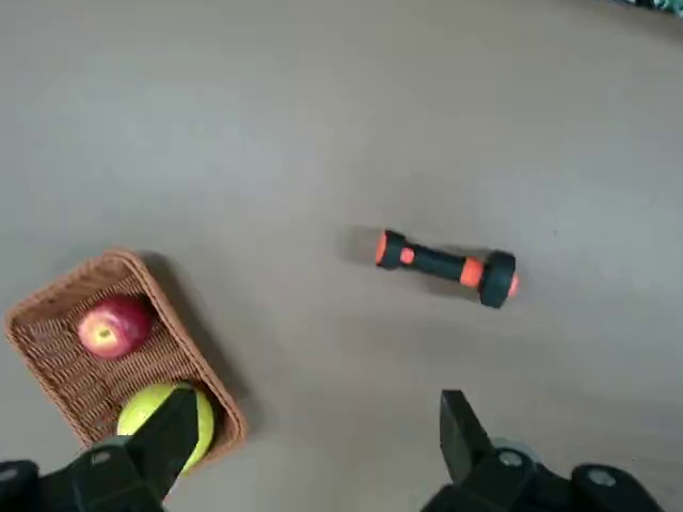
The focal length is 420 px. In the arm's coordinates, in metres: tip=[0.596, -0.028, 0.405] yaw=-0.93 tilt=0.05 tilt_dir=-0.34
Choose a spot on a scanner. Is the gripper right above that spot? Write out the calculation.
Scanner: at (440, 265)
Where the gripper would land: (329, 270)
Error right in the picture ~ 0.135 m
Error up in the picture ~ 0.013 m
Picture right, in the arm's axes = (cos(yaw), sin(yaw)) = (cos(-0.93), sin(-0.93)) = (0.598, -0.802)
Picture up, in the arm's axes = (-sin(yaw), cos(yaw)) = (0.802, 0.598)
Move = error right * picture right + error up * picture up = 0.135 * (0.598, -0.802) + 0.013 * (0.802, 0.598) = (0.091, -0.100) m
Goal = tip + move = (0.596, -0.028) + (0.091, -0.100) = (0.687, -0.128) m
Length of the move = sqrt(0.091**2 + (-0.100)**2) = 0.135 m
Lined up (within 0.02 m)? 0.135 >= 0.02, so no
